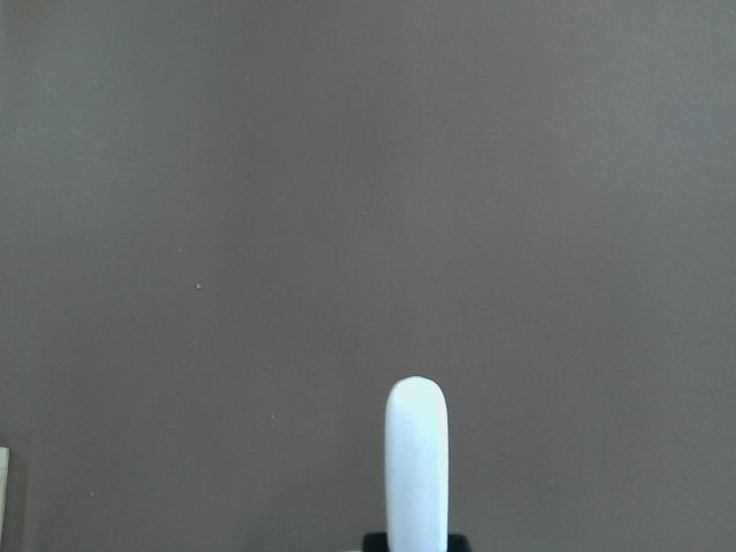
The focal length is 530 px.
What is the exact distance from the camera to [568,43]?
0.304m

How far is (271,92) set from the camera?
0.353 metres

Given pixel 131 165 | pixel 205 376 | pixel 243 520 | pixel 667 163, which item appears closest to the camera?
pixel 667 163

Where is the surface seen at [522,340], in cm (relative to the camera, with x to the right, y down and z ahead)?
(7.9, 3.5, 27.6)

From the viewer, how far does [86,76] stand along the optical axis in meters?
0.403

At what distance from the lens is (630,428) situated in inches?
9.99

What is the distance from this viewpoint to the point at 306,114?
342mm

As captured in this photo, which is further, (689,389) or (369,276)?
(369,276)

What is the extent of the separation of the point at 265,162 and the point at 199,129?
0.059 metres

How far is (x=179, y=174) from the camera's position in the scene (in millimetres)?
359

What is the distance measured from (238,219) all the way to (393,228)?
0.102 meters

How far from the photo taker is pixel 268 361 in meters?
0.312

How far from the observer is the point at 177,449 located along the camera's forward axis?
31.6cm

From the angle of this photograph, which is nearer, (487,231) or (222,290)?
(487,231)

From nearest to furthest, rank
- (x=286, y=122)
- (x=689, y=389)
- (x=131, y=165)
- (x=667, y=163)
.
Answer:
(x=689, y=389) → (x=667, y=163) → (x=286, y=122) → (x=131, y=165)

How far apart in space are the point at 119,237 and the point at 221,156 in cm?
9.0

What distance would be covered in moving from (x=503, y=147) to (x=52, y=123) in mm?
334

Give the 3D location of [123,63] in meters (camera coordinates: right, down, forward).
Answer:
(-0.183, -0.157, 0.395)

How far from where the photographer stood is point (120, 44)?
40.0cm

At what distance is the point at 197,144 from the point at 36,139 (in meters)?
0.144

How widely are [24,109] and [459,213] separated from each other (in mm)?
352

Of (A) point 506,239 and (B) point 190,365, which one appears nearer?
(A) point 506,239

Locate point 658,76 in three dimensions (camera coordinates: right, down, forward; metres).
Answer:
(0.156, -0.107, 0.286)
